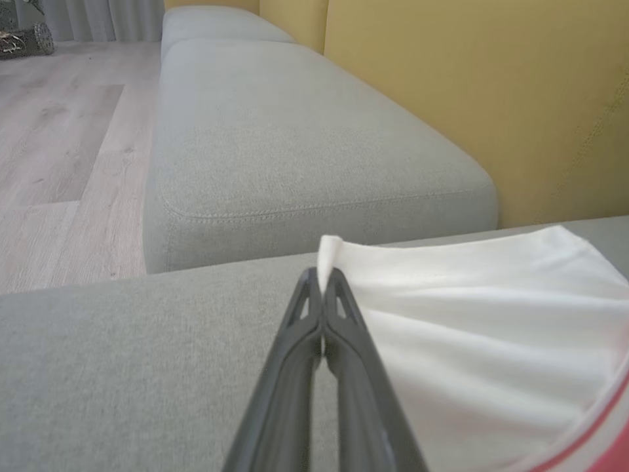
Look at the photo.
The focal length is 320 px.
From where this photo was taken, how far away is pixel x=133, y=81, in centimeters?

I'd say 187.6cm.

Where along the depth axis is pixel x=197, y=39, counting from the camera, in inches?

That's 44.6in.

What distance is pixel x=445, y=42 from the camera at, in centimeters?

It's roughly 67.8cm from the lens.

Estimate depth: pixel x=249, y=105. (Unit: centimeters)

59.9cm or so.

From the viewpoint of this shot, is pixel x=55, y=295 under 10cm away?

No

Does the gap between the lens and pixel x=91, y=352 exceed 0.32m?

No

